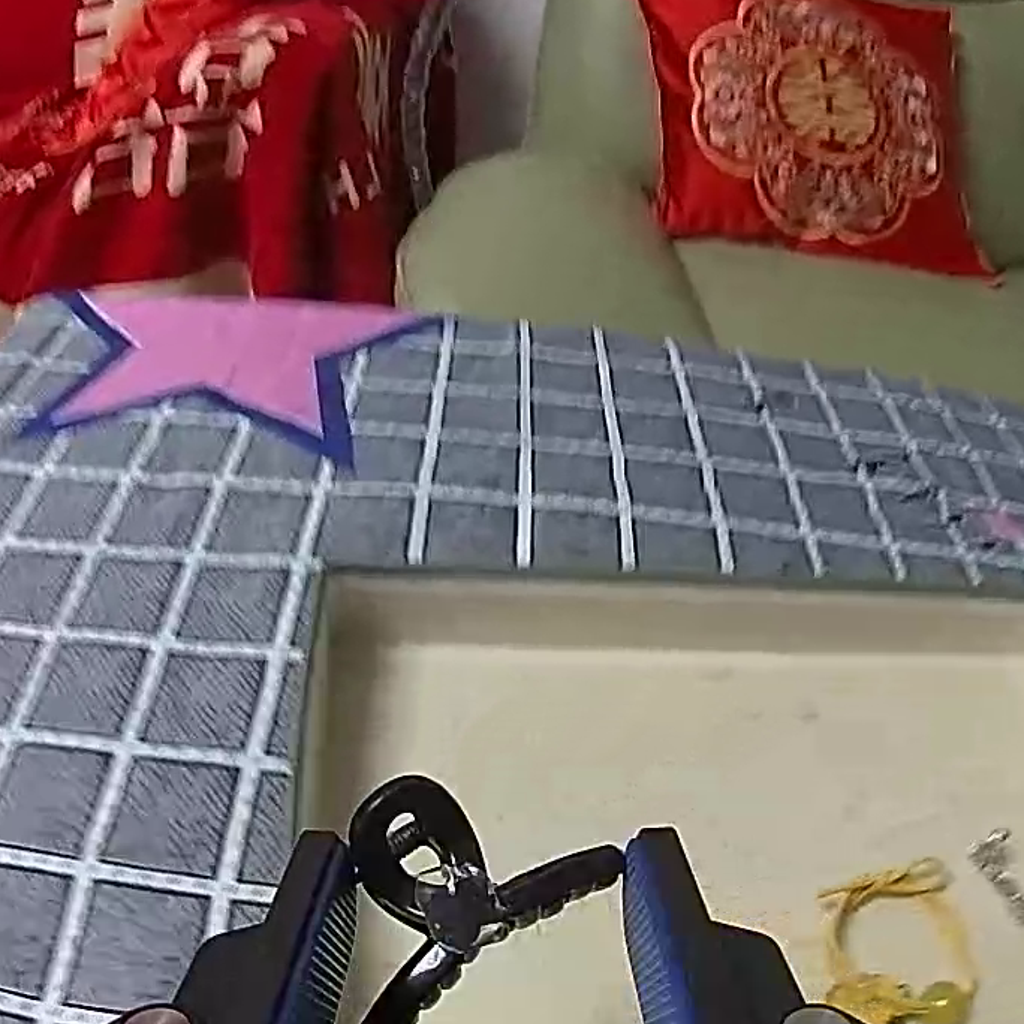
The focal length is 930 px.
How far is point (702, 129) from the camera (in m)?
0.873
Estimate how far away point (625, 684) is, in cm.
29.4
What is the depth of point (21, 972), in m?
0.204
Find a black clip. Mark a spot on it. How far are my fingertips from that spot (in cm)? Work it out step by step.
Where the fingertips would meet: at (488, 859), depth ≈ 13.1 cm
Black clip: at (449, 901), depth ≈ 11.8 cm
Forward = object depth − fingertip depth = 11.8 − 13.1 = -1.3 cm
Right of the fingertips ≈ -0.5 cm
Down from the fingertips ≈ 0.3 cm
Distance = √(forward² + right² + down²) = √((-1.3)² + (-0.5)² + 0.3²) = 1.4 cm
